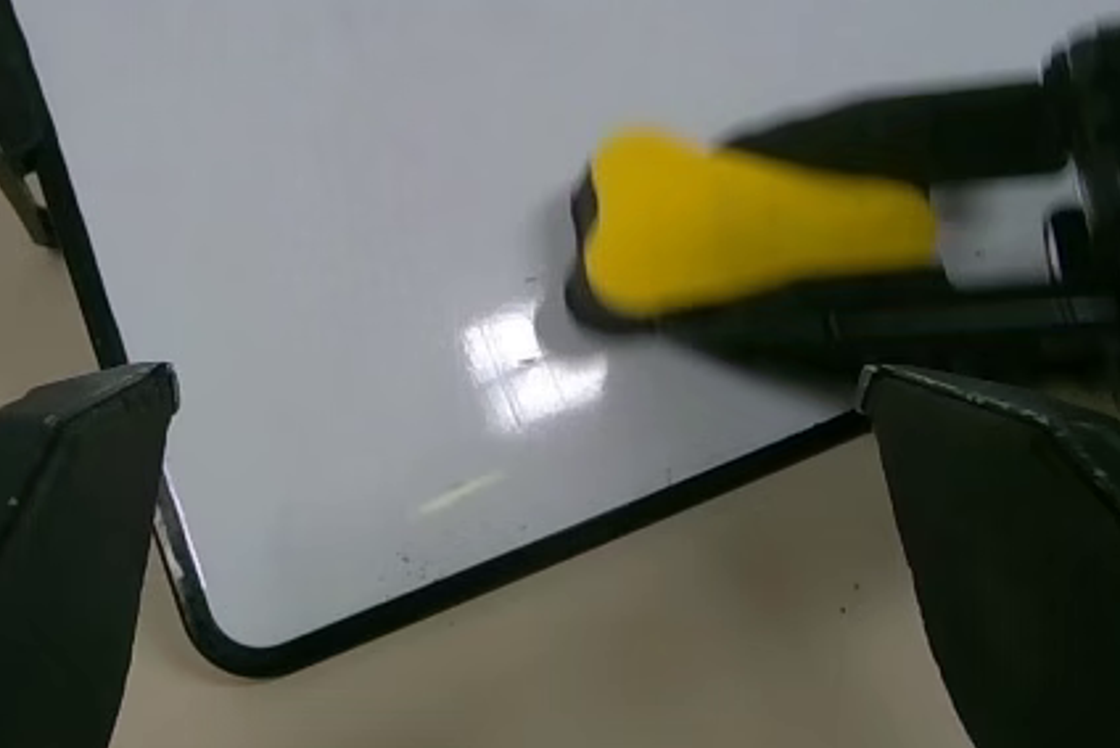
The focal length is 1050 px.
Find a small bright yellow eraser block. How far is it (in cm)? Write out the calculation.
Location: (698, 225)
Edges: (588, 233), (893, 180)
Apparent size = sqrt((893 - 588)**2 + (233 - 180)**2) = 310 px
Real size ~ 6.0 cm
Distance from the camera = focal length * real size / apparent size = 1050 * 6.0 / 310 = 20.3 cm
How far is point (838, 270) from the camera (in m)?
0.195
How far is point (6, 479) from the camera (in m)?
0.070
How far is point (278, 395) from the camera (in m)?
0.193
